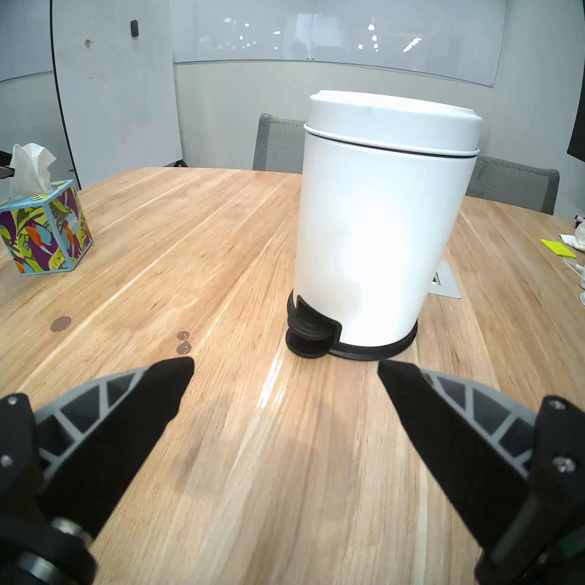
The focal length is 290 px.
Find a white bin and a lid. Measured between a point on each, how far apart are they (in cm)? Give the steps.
White bin: pixel (390, 162), depth ≈ 21.3 cm
Lid: pixel (397, 123), depth ≈ 19.3 cm
Difference in the image plane ≈ 2.1 cm
Depth difference = 21.3 − 19.3 = 2.0 cm
Total distance = √(difference in the image plane² + depth difference²) = √(2.1² + 2.0²) = 2.9 cm
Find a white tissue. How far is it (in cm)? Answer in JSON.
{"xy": [30, 162], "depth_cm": 38.6}
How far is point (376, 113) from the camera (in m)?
0.20
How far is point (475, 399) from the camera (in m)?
0.07
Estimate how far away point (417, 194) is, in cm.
22.3
